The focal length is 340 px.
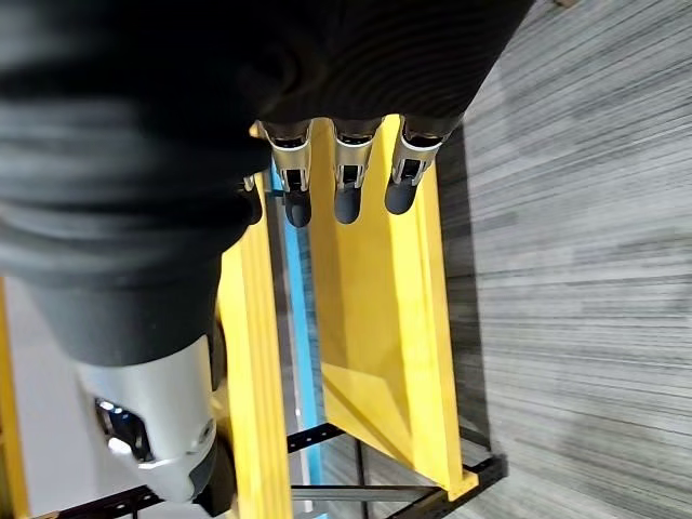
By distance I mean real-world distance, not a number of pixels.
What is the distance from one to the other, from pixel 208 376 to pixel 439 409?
614 mm

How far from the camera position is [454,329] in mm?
789

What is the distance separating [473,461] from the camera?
30.76 inches

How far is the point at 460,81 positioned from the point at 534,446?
787 mm

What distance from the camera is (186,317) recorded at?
68 mm

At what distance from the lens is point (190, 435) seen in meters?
0.083

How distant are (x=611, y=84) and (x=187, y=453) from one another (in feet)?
2.336

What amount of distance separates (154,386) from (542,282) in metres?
0.698

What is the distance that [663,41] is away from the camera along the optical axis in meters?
0.451

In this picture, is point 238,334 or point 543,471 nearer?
point 238,334

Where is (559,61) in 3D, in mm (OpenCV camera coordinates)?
(385, -359, 560)

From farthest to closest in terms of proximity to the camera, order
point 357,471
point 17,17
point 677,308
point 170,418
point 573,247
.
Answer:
point 357,471
point 573,247
point 677,308
point 170,418
point 17,17

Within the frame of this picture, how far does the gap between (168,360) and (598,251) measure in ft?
2.203

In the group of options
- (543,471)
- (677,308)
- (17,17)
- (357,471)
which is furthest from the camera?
(357,471)

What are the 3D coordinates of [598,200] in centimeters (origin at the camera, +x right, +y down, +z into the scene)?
(43.1, -12.0, 53.9)

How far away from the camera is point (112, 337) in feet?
0.208

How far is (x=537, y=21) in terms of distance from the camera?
0.580 metres

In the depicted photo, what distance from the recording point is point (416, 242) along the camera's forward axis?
612 mm

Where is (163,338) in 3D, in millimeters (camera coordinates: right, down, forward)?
(-33, 13, 68)

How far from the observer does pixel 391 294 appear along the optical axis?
68.7 cm

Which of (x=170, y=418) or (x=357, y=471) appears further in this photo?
(x=357, y=471)

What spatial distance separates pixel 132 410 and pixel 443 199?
0.796 meters
